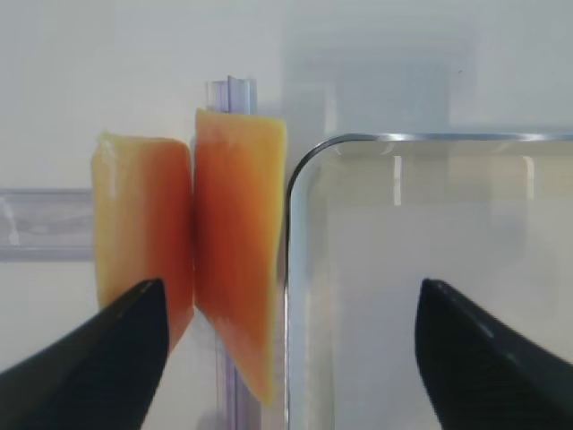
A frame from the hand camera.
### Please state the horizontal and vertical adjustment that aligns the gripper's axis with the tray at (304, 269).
0.008 metres right, 0.042 metres down

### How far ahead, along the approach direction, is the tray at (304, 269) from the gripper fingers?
0.085 metres

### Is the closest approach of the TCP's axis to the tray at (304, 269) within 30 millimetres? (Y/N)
N

